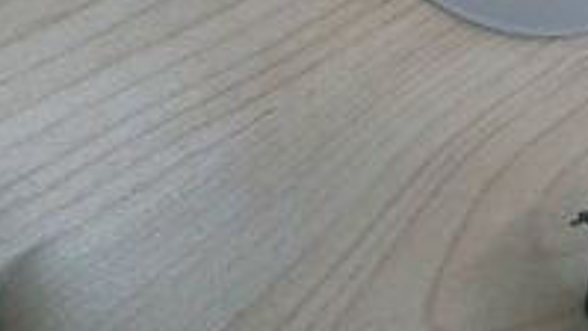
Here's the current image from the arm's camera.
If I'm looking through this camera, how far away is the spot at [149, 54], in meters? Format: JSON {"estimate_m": 0.115}
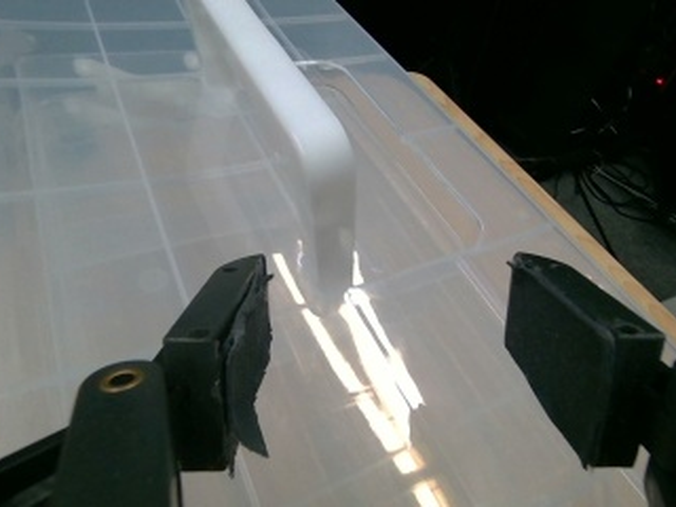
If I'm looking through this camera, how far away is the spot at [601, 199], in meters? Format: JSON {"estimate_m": 1.624}
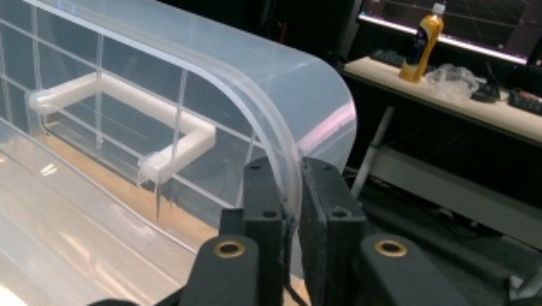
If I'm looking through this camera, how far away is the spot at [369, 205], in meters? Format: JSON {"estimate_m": 1.868}
